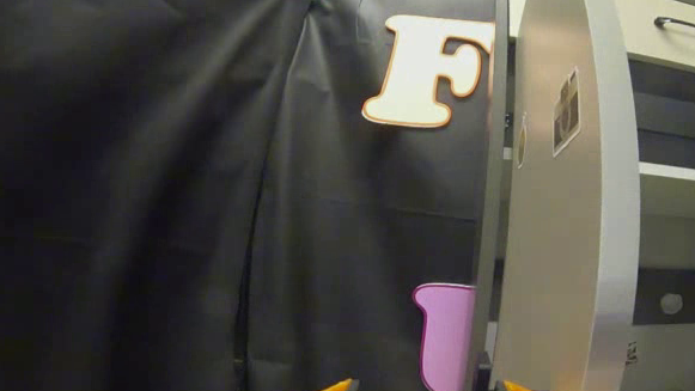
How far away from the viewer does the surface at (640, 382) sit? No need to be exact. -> 44 cm, roughly.
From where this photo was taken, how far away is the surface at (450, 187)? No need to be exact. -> Roughly 68 cm from the viewpoint.
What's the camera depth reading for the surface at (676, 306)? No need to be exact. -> It's roughly 45 cm from the lens.
